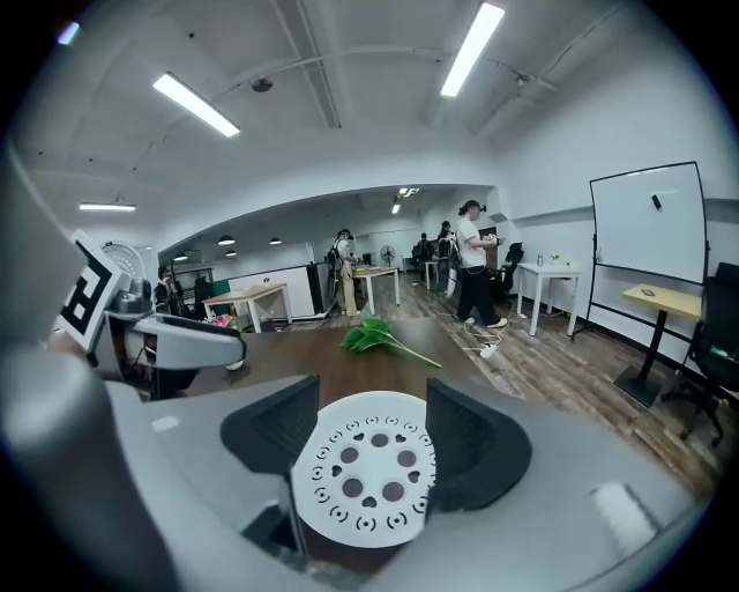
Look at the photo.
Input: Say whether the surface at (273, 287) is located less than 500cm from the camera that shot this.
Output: Yes
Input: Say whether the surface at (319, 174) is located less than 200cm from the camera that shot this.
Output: No
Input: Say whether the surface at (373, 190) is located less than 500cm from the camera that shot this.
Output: Yes
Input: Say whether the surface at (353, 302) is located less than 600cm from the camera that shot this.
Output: Yes
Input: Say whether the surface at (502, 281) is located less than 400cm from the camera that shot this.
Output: Yes
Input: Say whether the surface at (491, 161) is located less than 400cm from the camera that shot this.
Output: Yes
